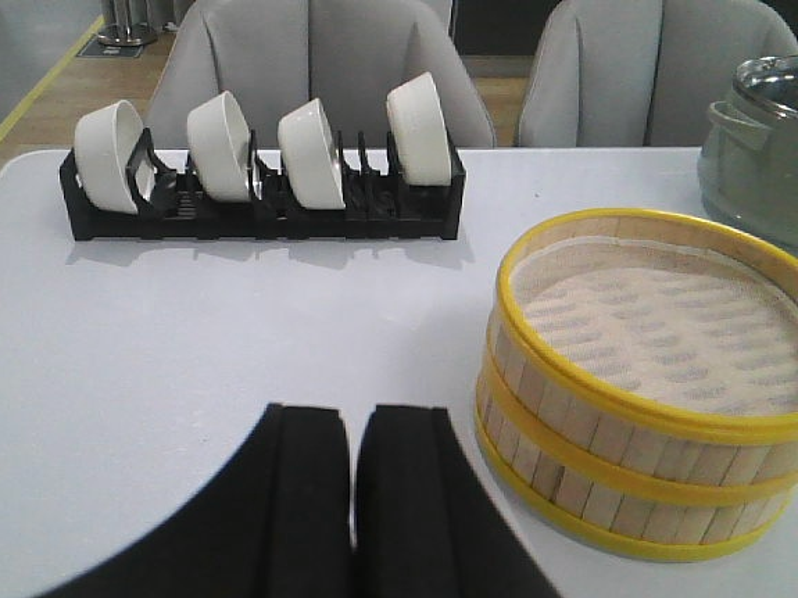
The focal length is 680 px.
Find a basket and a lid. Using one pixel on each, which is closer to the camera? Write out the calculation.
Basket: at (639, 378), depth ≈ 43.1 cm
Lid: at (765, 82), depth ≈ 75.4 cm
Comparison: 43.1 < 75.4
Closer to the camera: basket
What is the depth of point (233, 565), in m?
0.073
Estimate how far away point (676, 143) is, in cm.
109.5
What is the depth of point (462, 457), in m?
0.100
